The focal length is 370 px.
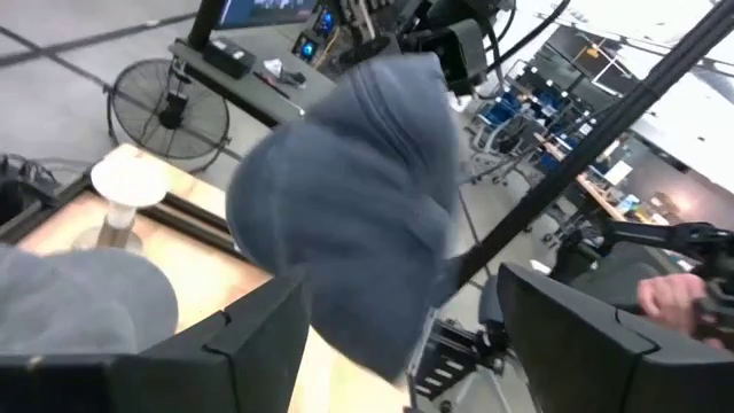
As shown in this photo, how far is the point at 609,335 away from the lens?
6.4 centimetres

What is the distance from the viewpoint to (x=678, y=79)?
1.899 feet

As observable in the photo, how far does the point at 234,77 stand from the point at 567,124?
488.5cm

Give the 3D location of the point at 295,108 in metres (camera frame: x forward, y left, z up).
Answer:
(1.133, 0.228, 0.311)

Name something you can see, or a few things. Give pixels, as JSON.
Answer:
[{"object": "held hat", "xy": [344, 207]}]

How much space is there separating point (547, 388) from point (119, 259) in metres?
0.435

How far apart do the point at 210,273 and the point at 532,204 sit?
627mm

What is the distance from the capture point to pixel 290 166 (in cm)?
18.8

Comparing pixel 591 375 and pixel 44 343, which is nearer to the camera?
pixel 591 375

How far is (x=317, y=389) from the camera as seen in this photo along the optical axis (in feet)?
2.149

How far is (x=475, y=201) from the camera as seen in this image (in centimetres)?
477.6

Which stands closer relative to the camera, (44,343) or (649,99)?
(44,343)

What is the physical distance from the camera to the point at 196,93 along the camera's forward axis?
191.5cm

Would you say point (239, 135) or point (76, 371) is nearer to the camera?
point (76, 371)

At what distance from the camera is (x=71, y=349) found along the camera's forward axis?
27.4 centimetres

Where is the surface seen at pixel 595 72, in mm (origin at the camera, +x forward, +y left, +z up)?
(4605, -2825, 1721)

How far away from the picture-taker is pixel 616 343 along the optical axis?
6.2 centimetres

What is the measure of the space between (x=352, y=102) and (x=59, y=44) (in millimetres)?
3106
